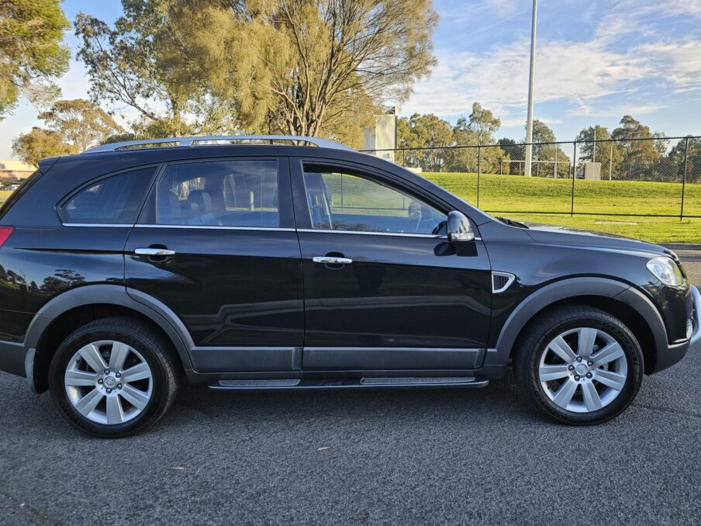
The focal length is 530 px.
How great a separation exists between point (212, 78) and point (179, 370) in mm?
19675

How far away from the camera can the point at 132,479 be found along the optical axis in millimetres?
2864

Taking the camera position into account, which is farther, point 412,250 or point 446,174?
point 446,174

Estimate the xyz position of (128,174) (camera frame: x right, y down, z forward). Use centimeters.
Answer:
(-143, -57, 343)

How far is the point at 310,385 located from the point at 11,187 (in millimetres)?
72560

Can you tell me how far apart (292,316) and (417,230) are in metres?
0.95

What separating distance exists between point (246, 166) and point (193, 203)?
413mm

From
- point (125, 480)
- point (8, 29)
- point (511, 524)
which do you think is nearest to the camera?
point (511, 524)

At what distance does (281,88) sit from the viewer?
22.7 metres

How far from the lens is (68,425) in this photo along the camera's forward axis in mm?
3527

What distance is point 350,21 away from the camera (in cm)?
2206

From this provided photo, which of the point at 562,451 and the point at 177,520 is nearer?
the point at 177,520

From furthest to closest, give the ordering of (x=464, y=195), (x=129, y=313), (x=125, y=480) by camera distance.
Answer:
(x=464, y=195) > (x=129, y=313) > (x=125, y=480)

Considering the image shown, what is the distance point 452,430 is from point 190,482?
1576 mm

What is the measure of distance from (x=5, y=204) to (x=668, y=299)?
431 centimetres

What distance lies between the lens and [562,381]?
3.42m

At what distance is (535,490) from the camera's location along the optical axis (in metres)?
2.66

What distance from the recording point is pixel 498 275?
3.27 m

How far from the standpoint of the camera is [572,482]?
2727mm

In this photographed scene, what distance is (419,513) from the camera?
2504 mm

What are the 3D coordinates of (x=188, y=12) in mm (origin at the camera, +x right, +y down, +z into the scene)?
(-6576, -10169, 21398)

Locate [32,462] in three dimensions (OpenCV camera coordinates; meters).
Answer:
(-1.79, 1.13, 3.05)

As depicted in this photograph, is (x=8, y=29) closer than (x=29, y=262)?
No
